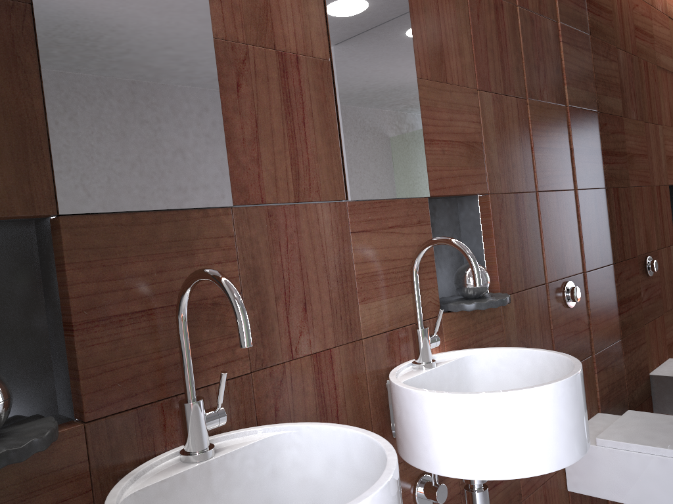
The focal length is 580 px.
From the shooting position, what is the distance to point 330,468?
1014 mm

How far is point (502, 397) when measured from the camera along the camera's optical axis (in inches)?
42.9

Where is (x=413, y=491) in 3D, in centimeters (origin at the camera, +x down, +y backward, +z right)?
(58, -142, 19)

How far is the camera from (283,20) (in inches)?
48.2

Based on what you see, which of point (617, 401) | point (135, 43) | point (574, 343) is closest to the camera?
point (135, 43)

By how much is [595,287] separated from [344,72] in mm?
1469

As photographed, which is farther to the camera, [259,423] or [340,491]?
[259,423]

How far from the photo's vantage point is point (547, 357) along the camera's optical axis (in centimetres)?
137

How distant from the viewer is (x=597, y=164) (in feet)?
7.79

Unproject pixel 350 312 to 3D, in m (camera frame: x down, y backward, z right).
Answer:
(0.14, -1.31, 0.03)

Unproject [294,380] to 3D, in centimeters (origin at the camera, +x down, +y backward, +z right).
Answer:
(26, -118, -9)

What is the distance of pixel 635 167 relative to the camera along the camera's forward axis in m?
2.34

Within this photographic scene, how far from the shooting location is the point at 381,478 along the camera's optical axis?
2.53 ft

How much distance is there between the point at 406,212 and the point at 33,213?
883mm

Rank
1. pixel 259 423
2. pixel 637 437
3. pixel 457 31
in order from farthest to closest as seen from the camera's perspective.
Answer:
1. pixel 637 437
2. pixel 457 31
3. pixel 259 423

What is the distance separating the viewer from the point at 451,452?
1127 mm

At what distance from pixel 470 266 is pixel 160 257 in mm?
663

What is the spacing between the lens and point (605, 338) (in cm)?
231

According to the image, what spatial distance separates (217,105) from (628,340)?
6.76ft

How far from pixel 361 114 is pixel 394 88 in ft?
0.52

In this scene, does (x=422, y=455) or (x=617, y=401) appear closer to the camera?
(x=422, y=455)

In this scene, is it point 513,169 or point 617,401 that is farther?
point 617,401

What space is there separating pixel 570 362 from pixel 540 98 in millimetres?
1125
